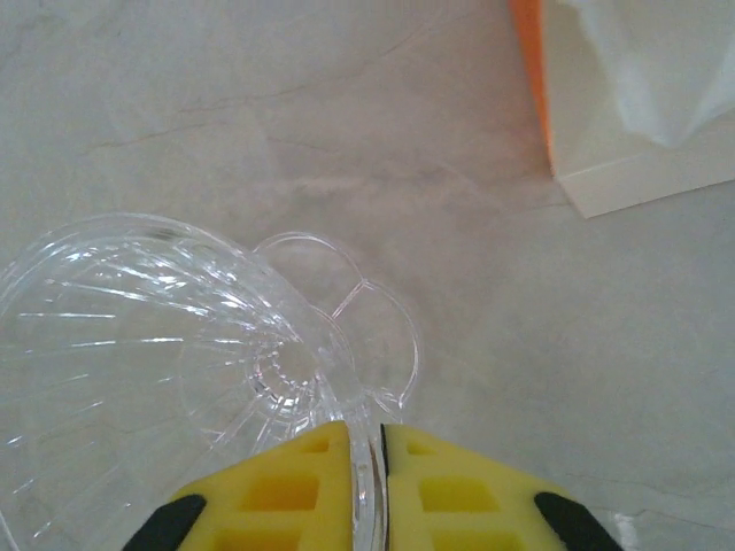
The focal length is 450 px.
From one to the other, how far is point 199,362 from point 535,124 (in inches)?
5.60

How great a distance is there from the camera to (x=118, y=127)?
184 mm

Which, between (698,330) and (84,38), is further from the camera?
(84,38)

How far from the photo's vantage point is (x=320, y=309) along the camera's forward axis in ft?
0.55

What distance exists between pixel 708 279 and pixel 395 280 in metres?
0.10

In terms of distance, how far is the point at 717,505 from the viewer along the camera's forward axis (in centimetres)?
13.9

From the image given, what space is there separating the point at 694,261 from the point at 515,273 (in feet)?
0.17

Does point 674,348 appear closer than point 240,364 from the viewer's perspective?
Yes

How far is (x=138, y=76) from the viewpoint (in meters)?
0.18

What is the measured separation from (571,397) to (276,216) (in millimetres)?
121

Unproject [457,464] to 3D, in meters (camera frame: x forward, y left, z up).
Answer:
(0.072, -0.015, -0.030)

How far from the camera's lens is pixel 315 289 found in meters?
0.17

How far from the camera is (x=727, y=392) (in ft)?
0.44

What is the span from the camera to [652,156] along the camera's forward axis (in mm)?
131

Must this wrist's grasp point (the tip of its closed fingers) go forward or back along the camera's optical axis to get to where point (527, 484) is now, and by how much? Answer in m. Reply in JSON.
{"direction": "back", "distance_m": 0.027}

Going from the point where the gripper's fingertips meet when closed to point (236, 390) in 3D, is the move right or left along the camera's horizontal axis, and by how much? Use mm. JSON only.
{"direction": "left", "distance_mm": 48}

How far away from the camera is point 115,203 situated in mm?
188

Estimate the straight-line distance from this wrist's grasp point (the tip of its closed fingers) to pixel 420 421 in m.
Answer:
0.07

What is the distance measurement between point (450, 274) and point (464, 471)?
0.09 metres

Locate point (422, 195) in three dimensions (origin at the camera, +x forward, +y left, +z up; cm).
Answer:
(15.4, -2.0, 2.8)

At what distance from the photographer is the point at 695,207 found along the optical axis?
0.434ft

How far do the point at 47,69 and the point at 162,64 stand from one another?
0.190ft

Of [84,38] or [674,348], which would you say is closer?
[674,348]

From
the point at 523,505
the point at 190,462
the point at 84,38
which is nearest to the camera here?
the point at 523,505

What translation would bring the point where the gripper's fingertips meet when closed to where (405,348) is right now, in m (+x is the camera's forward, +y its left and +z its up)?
(0.068, -0.014, 0.010)

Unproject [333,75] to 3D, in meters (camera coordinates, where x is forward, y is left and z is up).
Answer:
(0.157, 0.010, 0.071)

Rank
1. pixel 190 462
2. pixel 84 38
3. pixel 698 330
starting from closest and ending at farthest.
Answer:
1. pixel 698 330
2. pixel 190 462
3. pixel 84 38
